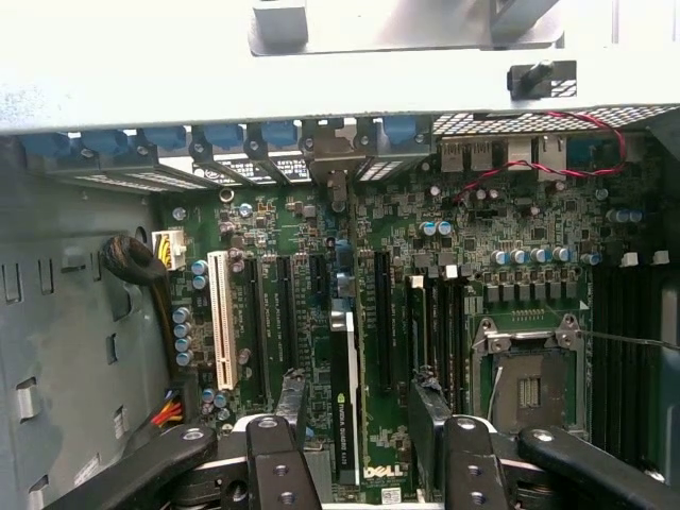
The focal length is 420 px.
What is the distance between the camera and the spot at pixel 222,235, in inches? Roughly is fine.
10

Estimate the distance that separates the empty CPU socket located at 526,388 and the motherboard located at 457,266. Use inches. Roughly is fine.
4

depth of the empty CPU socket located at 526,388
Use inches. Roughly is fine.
11

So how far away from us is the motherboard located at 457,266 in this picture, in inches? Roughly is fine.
10

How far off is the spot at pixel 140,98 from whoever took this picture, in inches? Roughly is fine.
4

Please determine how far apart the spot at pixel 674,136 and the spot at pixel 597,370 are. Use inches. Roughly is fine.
6

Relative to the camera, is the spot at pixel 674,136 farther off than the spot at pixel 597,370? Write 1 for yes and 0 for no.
0

